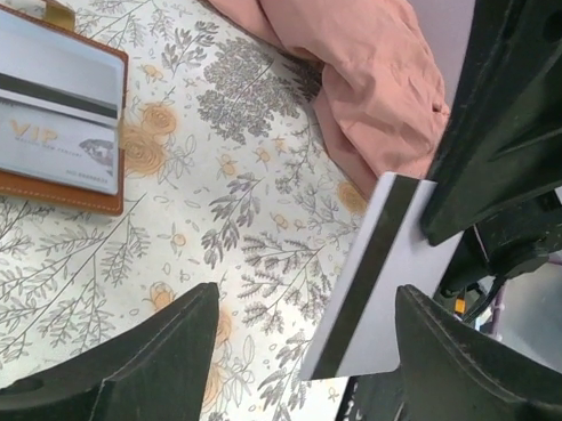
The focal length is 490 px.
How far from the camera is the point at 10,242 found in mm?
288

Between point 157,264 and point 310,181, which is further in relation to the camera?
point 310,181

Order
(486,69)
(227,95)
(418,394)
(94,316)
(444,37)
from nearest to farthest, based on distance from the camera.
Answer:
(418,394) → (486,69) → (94,316) → (227,95) → (444,37)

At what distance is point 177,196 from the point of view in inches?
14.67

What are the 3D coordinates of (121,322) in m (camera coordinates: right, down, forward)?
(-0.095, 0.067, 0.299)

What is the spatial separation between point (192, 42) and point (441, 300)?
13.78 inches

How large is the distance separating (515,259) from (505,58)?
286 mm

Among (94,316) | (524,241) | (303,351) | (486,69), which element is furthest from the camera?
(524,241)

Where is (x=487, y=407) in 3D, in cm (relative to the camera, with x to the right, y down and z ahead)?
(2.9, 2.8, 6.7)

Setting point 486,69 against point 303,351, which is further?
point 303,351

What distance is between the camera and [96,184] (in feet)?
1.05

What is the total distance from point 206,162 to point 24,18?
6.33 inches

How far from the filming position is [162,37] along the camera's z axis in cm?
45.6

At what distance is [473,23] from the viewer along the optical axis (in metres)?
0.17

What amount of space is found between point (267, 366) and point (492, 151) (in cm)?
23.3

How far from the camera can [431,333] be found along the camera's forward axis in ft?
0.32

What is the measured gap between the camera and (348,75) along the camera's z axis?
47.9cm

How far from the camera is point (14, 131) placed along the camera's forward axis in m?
0.31

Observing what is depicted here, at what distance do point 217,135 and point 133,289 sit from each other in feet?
0.55

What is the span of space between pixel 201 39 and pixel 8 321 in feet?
1.05

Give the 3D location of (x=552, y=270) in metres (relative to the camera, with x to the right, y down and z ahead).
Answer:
(0.405, 0.090, 0.700)

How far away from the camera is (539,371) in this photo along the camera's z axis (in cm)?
7.8
